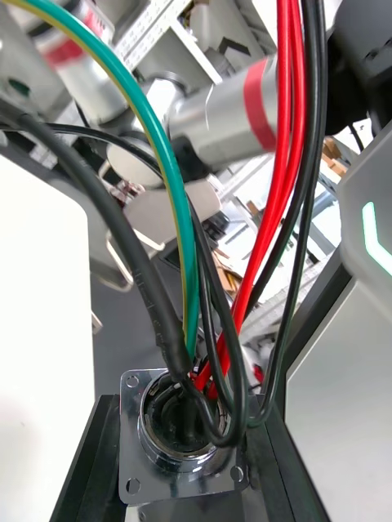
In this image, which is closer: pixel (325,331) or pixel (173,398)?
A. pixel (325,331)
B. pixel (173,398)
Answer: B.
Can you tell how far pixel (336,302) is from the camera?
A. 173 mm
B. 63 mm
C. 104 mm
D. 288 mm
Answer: A.
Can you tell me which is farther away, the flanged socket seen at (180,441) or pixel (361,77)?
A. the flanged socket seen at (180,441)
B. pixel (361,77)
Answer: B.
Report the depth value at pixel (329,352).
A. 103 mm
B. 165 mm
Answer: B.
